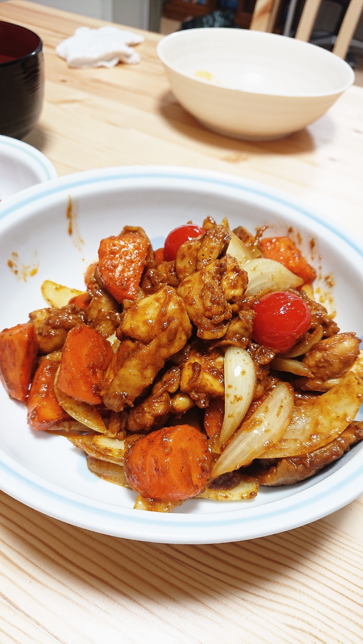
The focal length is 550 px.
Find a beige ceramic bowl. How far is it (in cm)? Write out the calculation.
Pixel: (252, 80)
Opposite edges: (165, 67), (347, 88)
Span in the image = sqrt((347 - 165)^2 + (88 - 67)^2) = 183 px
Physical span: about 17.2 cm
Depth = focal length * physical span / span in the image = 550 * 17.2 / 183 = 51.7 cm
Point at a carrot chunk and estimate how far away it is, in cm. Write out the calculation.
Pixel: (169, 463)
Opposite edges: (125, 474), (209, 453)
Span in the image = sqrt((209 - 125)^2 + (474 - 453)^2) = 87 px
Physical span: about 3.5 cm
Depth = focal length * physical span / span in the image = 550 * 3.5 / 87 = 22.1 cm
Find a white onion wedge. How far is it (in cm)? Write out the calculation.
Pixel: (236, 389)
Opposite edges: (225, 442), (241, 349)
Span in the image = sqrt((241 - 225)^2 + (442 - 349)^2) = 94 px
Physical span: about 4.0 cm
Depth = focal length * physical span / span in the image = 550 * 4.0 / 94 = 23.4 cm
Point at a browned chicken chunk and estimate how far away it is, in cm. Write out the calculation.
Pixel: (145, 346)
Opposite edges: (109, 407), (175, 292)
Span in the image = sqrt((175 - 109)^2 + (407 - 292)^2) = 133 px
Physical span: about 5.7 cm
Depth = focal length * physical span / span in the image = 550 * 5.7 / 133 = 23.6 cm
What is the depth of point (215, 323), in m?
0.237
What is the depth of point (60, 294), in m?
0.310
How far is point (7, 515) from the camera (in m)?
0.227
